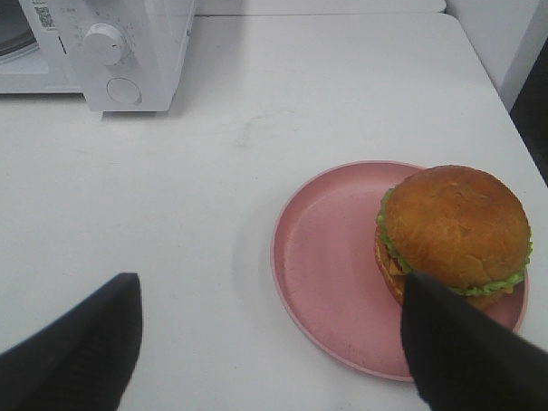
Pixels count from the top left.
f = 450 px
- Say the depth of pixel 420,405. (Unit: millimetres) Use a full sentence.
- The distance between the lens and pixel 420,405 is 335 millimetres.
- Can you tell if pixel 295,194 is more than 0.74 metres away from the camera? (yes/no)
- no
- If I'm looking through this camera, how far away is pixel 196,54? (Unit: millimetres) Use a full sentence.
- The z-distance from the camera to pixel 196,54 is 619 millimetres.
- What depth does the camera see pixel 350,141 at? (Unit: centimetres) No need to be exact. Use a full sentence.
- The estimated depth of pixel 350,141 from the camera is 51 centimetres.
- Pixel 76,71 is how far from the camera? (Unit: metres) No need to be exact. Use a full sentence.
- Pixel 76,71 sits 0.48 metres from the camera.
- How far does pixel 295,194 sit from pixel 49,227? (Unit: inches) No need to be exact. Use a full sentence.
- The straight-line distance between pixel 49,227 and pixel 295,194 is 9 inches.
